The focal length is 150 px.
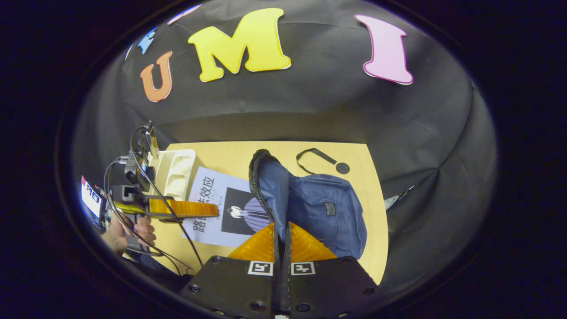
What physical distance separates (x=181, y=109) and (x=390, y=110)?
91.5cm

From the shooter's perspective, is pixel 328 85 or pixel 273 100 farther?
pixel 273 100

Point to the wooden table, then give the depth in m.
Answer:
(230,152), 0.661 m

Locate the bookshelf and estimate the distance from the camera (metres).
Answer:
(176, 172), 0.379 metres

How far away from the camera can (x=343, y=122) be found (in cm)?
50.0

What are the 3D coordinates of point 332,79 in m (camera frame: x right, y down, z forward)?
(0.161, -0.332, 0.350)

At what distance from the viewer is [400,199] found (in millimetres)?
809

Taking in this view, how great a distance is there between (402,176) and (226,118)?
98.9cm

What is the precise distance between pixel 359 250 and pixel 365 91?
556 mm

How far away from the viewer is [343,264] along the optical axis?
6.3 centimetres

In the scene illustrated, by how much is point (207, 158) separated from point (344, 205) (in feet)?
2.108

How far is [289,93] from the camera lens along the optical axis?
16.88 inches

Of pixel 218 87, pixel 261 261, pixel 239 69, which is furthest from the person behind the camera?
pixel 218 87

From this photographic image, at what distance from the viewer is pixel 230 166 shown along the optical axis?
23.97 inches

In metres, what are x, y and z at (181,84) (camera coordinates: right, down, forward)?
(-0.451, -0.455, 0.426)

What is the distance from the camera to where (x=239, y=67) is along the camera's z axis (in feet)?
1.194

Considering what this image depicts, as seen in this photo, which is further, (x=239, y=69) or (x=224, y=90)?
(x=224, y=90)

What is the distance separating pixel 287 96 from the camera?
0.440 metres

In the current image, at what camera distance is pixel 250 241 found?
0.103 meters
